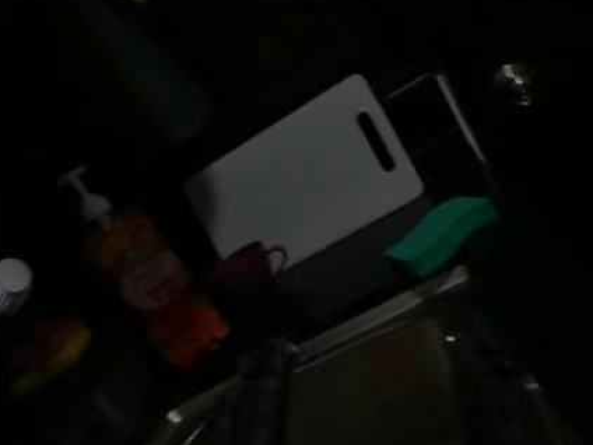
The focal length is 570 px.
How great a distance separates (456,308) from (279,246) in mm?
283

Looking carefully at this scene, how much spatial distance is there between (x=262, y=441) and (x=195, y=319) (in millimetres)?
606

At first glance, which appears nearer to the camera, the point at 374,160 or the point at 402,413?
the point at 402,413

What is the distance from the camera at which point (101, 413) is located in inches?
23.03

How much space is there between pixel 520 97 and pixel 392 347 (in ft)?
1.402

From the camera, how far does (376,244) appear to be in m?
0.684

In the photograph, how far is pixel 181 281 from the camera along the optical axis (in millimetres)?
666

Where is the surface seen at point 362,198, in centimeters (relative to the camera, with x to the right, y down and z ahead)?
(8.9, -3.2, 75.7)

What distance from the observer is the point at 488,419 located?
0.074 meters

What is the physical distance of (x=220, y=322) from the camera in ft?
2.234

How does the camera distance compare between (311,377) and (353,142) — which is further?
(353,142)

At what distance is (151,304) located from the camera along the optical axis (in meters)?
0.653

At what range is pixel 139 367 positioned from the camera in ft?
2.163

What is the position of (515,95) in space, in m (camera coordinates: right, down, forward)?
(0.299, -0.173, 0.770)

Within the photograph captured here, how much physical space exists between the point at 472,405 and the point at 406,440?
0.529 metres

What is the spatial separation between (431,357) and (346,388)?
0.092 m

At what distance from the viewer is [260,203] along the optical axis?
78.6 cm

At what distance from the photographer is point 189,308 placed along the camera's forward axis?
66.6 centimetres

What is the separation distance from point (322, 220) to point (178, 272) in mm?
209

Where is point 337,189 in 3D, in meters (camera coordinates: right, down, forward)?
(0.056, -0.043, 0.763)

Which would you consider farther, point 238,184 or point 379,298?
point 238,184
